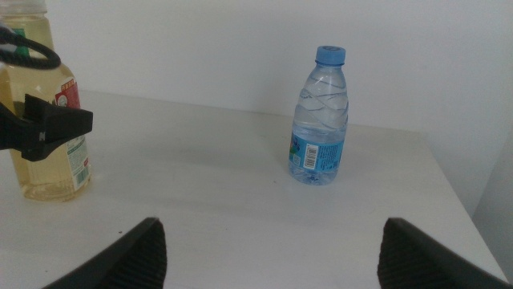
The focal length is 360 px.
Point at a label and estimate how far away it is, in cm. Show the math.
Pixel: (314, 156)
Endpoints: (290, 150), (340, 158)
Size in the image = sqrt((340 - 290)**2 + (158 - 150)**2) = 51 px
Actual size ~ 6.2 cm
Distance from the camera = focal length * actual size / size in the image = 360 * 6.2 / 51 = 43.8 cm
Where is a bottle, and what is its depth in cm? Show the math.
Pixel: (319, 125)
Endpoints: (310, 184), (332, 46)
Size in the image = sqrt((332 - 310)**2 + (184 - 46)**2) = 140 px
Actual size ~ 17.1 cm
Distance from the camera = focal length * actual size / size in the image = 360 * 17.1 / 140 = 44.0 cm
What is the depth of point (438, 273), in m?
0.08
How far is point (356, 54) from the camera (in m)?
0.59
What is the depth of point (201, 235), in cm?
36.5
